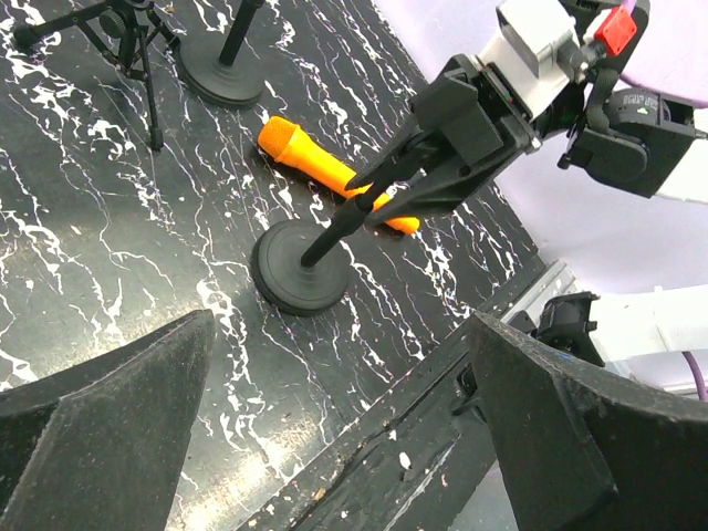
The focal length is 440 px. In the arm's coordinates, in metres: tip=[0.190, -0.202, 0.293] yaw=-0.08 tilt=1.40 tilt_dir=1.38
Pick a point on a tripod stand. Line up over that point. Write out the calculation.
Tripod stand: at (126, 21)
Spot straight below the gripper: (162, 426)
Offset right in the image ~ -0.115 m
Offset up in the image ~ 0.325 m
Image right, in the arm's axes = (cos(yaw), sin(yaw)) = (cos(-0.08), sin(-0.08)) = (0.997, -0.080)
Image up, in the arm's axes = (-sin(yaw), cos(yaw)) = (0.080, 0.997)
Move = offset right * image right + offset up * image up = -0.115 * (0.997, -0.080) + 0.325 * (0.080, 0.997) = (-0.089, 0.333) m
Target = tip + move = (0.190, -0.202) + (-0.089, 0.333) = (0.101, 0.131) m
Distance to move = sqrt((-0.089)**2 + 0.333**2) = 0.345 m
Already lined up (within 0.02 m)? 0.345 >= 0.02, so no
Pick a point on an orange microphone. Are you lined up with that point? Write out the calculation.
Orange microphone: at (283, 138)
Spot straight below the gripper: (162, 426)
Offset right in the image ~ 0.062 m
Offset up in the image ~ 0.309 m
Image right, in the arm's axes = (cos(yaw), sin(yaw)) = (cos(-0.08), sin(-0.08)) = (0.997, -0.080)
Image up, in the arm's axes = (-sin(yaw), cos(yaw)) = (0.080, 0.997)
Move = offset right * image right + offset up * image up = 0.062 * (0.997, -0.080) + 0.309 * (0.080, 0.997) = (0.087, 0.303) m
Target = tip + move = (0.190, -0.202) + (0.087, 0.303) = (0.277, 0.101) m
Distance to move = sqrt(0.087**2 + 0.303**2) = 0.315 m
Lined up (within 0.02 m)? 0.315 >= 0.02, so no
